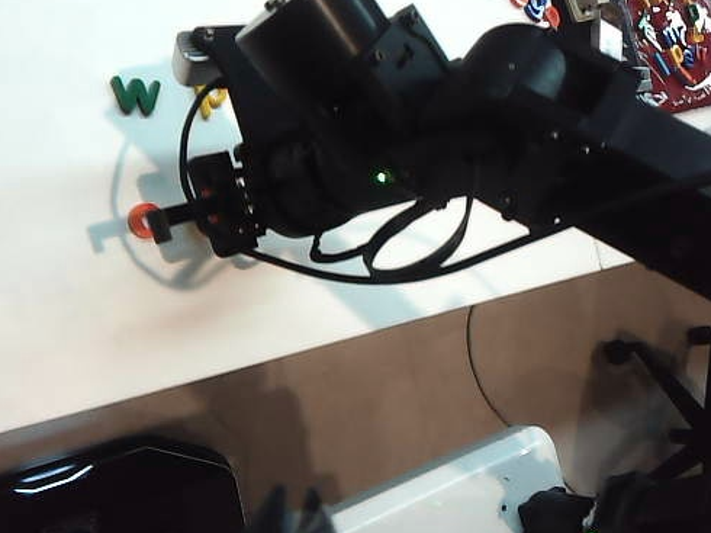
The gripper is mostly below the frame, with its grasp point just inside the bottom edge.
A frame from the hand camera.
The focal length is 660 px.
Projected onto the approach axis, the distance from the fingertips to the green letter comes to 382 mm.
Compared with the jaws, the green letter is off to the left.
